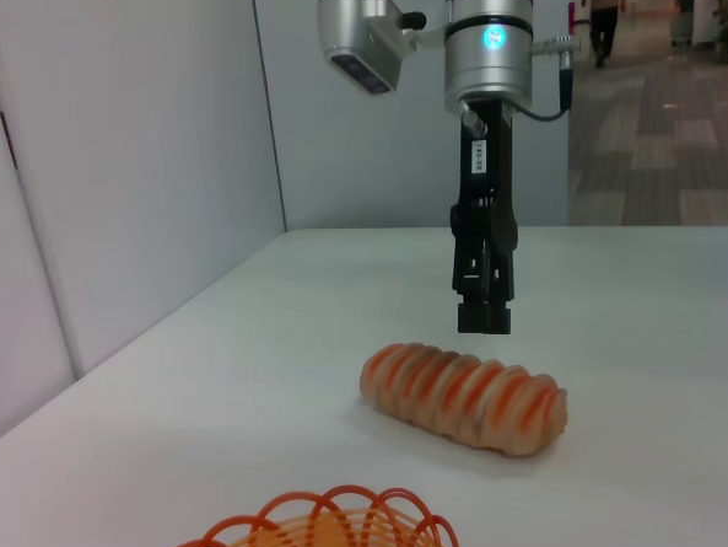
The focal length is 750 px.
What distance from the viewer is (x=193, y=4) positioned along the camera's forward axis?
0.756m

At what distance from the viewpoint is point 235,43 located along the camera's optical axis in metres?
0.834

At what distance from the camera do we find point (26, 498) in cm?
46.3

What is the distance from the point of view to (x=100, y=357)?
2.091ft

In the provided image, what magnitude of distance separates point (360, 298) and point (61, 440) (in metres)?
0.294

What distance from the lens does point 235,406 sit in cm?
54.0

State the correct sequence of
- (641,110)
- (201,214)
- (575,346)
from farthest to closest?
(641,110)
(201,214)
(575,346)

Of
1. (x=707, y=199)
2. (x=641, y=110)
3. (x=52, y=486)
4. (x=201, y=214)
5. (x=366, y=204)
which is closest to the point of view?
(x=52, y=486)

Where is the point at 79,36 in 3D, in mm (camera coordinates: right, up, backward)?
(-230, 192, -609)

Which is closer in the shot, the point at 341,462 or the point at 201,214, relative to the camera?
the point at 341,462

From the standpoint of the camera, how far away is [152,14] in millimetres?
696

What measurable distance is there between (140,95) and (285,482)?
1.319 feet

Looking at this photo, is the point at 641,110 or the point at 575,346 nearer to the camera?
the point at 575,346

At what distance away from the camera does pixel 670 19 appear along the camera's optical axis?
14.281ft

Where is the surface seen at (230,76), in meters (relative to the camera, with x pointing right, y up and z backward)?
(-0.147, 0.217, -0.827)

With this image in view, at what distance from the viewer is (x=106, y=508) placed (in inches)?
17.49

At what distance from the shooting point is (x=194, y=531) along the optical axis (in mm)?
413

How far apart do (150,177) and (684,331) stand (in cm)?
47.7

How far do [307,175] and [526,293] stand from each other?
0.380 meters

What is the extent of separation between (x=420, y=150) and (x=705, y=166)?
6.359 ft

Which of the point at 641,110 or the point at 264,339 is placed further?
the point at 641,110

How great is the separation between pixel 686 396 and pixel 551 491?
0.135m

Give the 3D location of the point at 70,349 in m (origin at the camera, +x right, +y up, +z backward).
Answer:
(-0.237, -0.062, -0.610)
